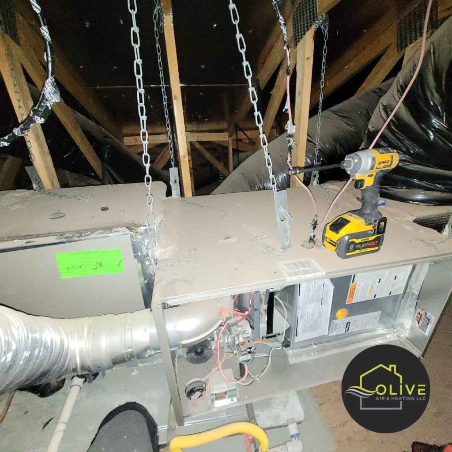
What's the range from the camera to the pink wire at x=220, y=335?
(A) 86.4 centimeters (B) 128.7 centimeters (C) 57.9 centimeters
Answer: (A) 86.4 centimeters
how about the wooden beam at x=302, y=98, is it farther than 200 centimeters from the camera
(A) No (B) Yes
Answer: (A) No
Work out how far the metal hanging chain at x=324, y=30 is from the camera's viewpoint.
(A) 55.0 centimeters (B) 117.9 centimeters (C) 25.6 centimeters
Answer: (B) 117.9 centimeters
